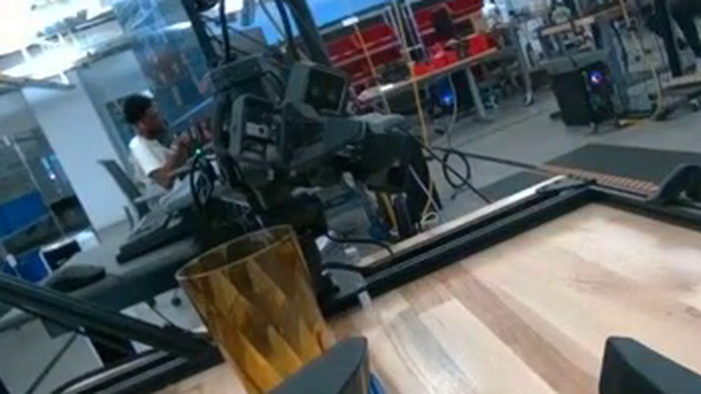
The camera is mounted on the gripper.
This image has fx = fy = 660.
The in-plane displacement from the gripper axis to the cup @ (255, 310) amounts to 12.5 cm to the left and 13.3 cm down.
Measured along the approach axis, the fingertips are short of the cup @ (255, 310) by 31.0 cm.
